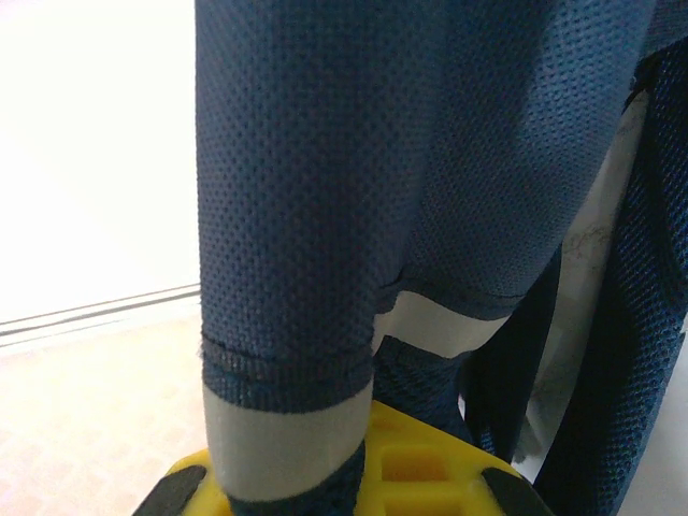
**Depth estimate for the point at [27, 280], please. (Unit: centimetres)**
about 55.7 centimetres

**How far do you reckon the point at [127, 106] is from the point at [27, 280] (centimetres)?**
about 32.7 centimetres

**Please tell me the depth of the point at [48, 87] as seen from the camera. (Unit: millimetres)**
about 344 millimetres

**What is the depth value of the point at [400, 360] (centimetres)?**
about 8.9 centimetres

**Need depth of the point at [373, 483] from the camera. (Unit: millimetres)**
about 60 millimetres

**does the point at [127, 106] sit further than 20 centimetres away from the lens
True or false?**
true

